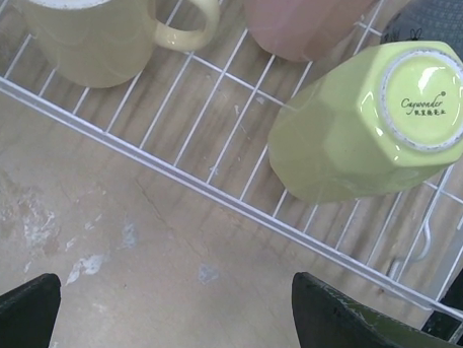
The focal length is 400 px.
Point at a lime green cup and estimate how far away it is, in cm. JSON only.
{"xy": [372, 129], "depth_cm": 17.8}
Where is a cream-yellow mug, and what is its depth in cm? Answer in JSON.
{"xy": [95, 27], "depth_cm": 20.1}
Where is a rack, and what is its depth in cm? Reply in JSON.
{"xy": [222, 93], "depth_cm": 32.8}
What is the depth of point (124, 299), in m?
0.32
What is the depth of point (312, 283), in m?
0.13
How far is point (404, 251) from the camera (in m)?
0.34
